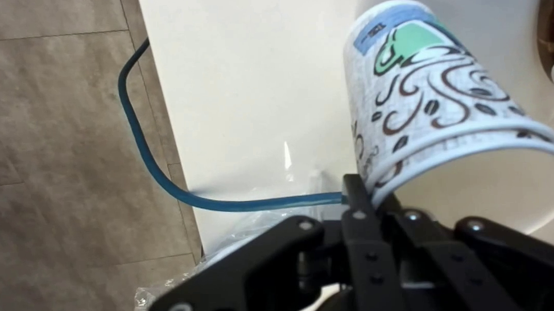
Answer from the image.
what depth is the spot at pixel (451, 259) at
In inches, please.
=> ~3.7 in
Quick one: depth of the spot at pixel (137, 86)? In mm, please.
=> ~1229 mm
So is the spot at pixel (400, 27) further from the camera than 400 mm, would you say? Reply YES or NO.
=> NO
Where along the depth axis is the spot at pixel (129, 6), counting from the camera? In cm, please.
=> ~107.8 cm
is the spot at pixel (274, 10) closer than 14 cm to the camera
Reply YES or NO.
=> NO
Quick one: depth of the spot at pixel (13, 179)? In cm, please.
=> ~134.4 cm
